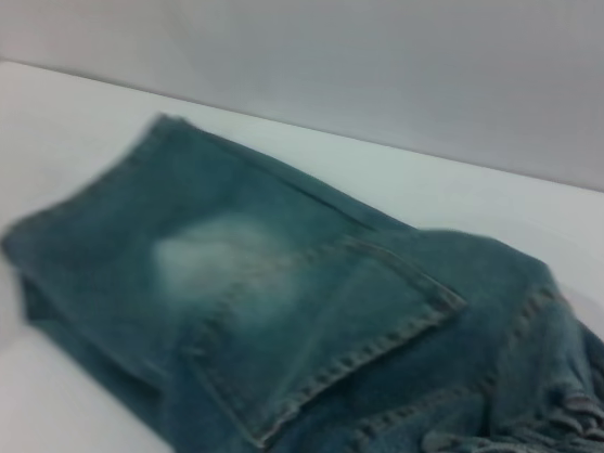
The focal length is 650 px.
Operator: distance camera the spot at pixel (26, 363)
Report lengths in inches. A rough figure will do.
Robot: 18
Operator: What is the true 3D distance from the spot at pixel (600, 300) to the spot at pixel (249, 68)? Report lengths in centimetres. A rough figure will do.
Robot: 31
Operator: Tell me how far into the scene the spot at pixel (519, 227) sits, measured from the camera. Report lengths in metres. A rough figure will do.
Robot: 0.40
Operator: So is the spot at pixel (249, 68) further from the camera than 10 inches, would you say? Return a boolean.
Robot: true
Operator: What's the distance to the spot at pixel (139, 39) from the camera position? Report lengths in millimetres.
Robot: 598
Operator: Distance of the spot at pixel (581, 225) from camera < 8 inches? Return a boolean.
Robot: false
